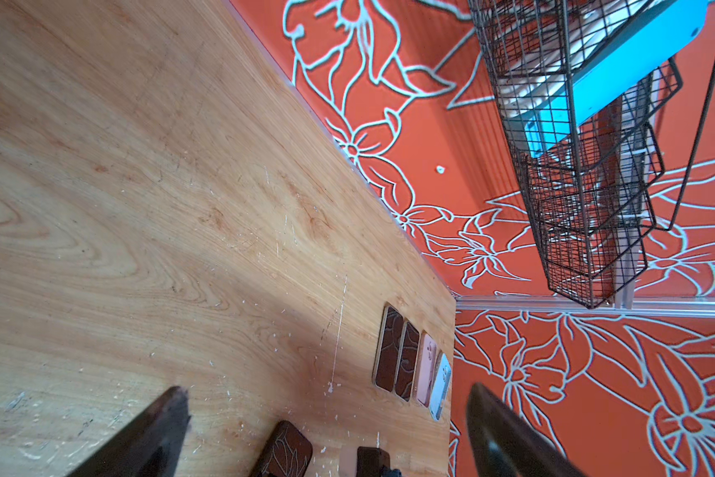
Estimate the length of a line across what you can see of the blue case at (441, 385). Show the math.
Physical size ≈ 15.2 cm
Edges: (434, 418), (447, 358)
Size in the image = √((447 − 434)² + (418 − 358)²) = 61 px
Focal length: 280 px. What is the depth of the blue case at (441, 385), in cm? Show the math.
Depth = focal length × physical size ÷ size in the image = 280 × 15.2 ÷ 61 = 69.8 cm
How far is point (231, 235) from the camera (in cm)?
33.9
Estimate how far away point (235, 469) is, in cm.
30.9
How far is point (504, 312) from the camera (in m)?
0.894
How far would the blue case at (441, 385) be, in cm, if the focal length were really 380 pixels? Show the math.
Depth = focal length × physical size ÷ size in the image = 380 × 15.2 ÷ 61 = 94.7 cm
